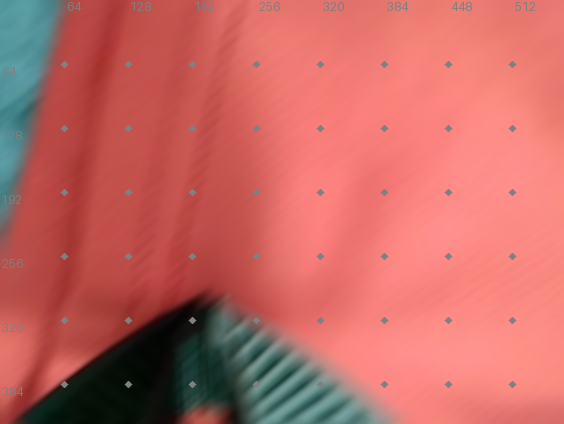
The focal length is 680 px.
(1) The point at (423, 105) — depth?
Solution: roughly 0.123 meters
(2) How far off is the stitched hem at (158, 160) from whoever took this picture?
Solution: roughly 0.118 meters
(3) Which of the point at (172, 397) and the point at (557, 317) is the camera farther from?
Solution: the point at (557, 317)
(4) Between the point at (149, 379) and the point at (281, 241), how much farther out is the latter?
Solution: roughly 0.021 meters
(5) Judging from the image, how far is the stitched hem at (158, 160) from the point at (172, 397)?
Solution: roughly 0.040 meters
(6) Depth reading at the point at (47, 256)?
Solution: roughly 0.126 meters
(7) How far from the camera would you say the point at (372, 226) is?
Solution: roughly 0.127 meters
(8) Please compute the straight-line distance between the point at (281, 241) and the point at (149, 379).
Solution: roughly 0.036 meters
